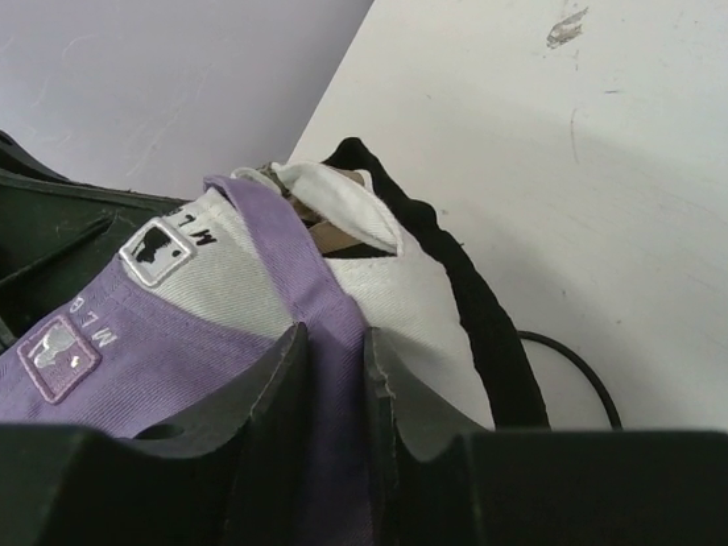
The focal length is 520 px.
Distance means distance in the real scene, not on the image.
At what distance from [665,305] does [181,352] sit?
245 millimetres

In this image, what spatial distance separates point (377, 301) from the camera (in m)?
0.15

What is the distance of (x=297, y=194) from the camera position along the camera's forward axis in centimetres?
18.7

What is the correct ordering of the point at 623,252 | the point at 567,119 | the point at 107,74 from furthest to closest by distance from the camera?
the point at 107,74, the point at 567,119, the point at 623,252

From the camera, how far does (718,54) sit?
285 millimetres

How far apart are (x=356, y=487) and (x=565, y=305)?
22.1cm

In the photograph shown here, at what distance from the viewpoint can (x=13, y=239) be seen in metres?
0.20

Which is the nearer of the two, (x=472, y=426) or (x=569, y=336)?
(x=472, y=426)

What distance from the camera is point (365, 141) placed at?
1.654ft

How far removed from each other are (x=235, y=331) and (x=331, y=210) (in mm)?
57

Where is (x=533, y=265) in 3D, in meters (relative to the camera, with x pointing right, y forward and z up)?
(0.109, 0.333, 0.005)

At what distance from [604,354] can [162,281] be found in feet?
0.78

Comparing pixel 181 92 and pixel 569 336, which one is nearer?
pixel 569 336

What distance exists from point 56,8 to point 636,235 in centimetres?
52.3

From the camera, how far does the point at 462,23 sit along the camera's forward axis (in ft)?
1.47

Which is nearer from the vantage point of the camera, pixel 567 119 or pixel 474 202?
pixel 567 119

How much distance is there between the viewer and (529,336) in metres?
0.32

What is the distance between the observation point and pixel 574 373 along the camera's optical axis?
11.62 inches

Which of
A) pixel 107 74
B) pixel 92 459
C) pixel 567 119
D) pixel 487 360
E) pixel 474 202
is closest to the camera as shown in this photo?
pixel 92 459

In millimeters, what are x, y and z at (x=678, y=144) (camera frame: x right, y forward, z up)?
(175, 288, 72)

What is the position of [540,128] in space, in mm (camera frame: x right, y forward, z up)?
(122, 359, 100)

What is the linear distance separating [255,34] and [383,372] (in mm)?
553

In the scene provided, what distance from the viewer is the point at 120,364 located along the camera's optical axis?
0.459 ft
